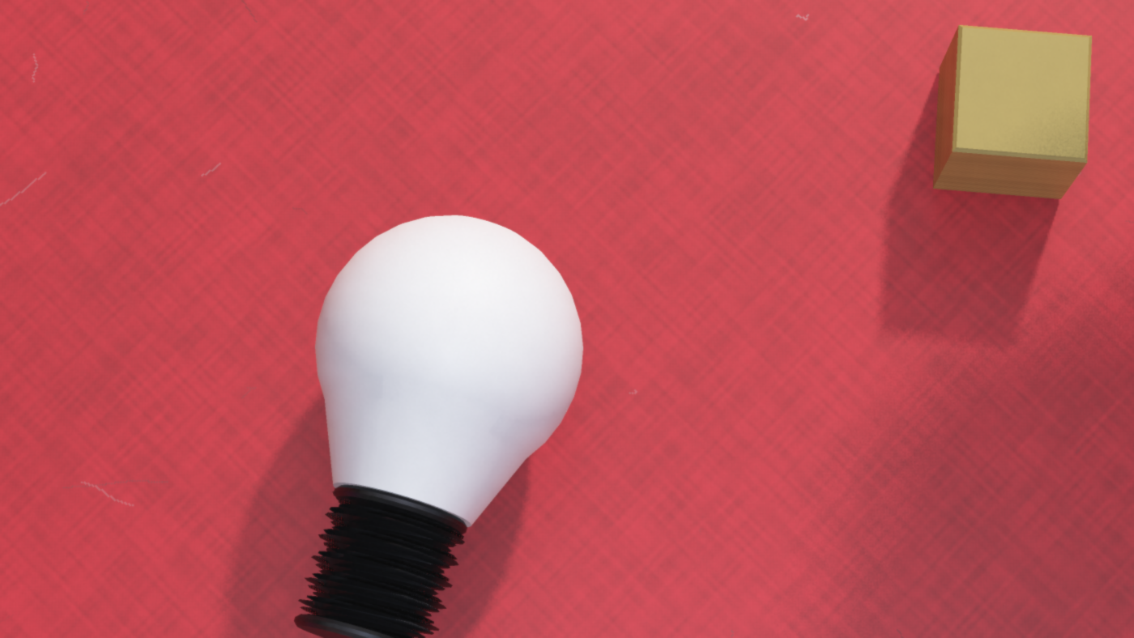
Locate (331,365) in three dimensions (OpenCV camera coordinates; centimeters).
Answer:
(-4.2, 0.8, 41.2)

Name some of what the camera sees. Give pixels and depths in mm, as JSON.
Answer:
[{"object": "block", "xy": [1012, 112], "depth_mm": 435}]

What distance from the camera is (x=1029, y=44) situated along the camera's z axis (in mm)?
438

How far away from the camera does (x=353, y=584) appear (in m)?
0.407

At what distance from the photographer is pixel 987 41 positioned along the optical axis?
43.8 centimetres

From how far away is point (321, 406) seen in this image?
1.469ft

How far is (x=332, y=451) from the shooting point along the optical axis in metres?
0.416

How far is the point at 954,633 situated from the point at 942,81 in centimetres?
10.8

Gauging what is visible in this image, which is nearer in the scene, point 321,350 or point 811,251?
point 321,350

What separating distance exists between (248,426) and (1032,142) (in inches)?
6.23

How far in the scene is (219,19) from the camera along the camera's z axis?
0.467 m

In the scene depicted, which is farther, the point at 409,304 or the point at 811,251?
the point at 811,251

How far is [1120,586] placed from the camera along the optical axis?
17.30 inches

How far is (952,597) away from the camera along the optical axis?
43.9 cm

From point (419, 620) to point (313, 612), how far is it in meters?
0.021

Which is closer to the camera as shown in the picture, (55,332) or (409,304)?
(409,304)

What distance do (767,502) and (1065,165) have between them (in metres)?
0.085

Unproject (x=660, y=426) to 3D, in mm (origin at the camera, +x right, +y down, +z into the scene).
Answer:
(18, 21, 447)
